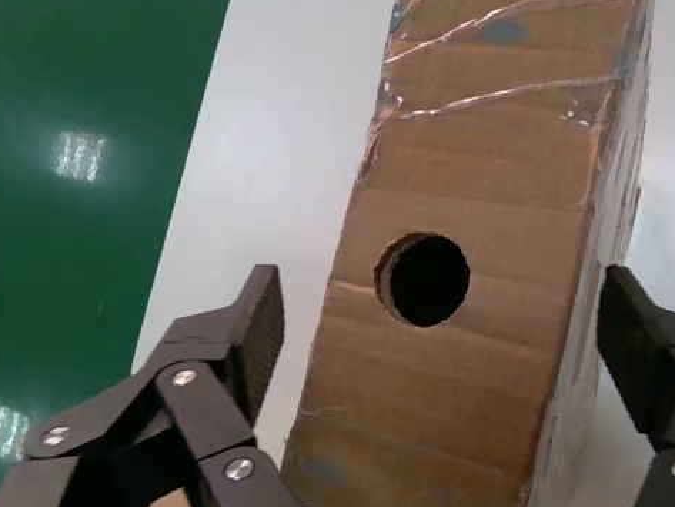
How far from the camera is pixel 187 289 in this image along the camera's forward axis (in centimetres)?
41.4

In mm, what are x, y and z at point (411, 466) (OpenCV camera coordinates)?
(15, 43, 123)

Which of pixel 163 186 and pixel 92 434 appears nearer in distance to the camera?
pixel 92 434

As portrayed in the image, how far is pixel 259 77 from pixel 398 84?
0.949ft

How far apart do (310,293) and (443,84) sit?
25.6cm

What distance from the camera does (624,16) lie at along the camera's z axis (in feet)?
0.391

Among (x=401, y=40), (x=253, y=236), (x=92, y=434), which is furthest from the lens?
(x=253, y=236)

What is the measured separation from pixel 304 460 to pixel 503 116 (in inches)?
3.31

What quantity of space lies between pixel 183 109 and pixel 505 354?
383 millimetres

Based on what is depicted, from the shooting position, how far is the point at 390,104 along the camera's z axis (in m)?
0.139

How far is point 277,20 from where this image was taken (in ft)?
1.341

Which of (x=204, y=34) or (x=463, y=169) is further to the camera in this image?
(x=204, y=34)

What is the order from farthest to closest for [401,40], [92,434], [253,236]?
[253,236] > [401,40] > [92,434]

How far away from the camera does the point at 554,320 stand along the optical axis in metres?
0.116

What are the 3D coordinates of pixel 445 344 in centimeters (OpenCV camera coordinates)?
(2.2, 1.9, 12.5)

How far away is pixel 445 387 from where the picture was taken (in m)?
0.123

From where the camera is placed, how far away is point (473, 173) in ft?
0.420

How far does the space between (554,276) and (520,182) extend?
0.021 meters

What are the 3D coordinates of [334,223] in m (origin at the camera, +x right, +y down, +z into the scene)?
(0.000, -0.018, 0.378)

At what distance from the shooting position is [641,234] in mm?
293

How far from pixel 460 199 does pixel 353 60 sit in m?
0.278

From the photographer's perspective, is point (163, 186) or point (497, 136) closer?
point (497, 136)

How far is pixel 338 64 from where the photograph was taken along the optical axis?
15.29 inches
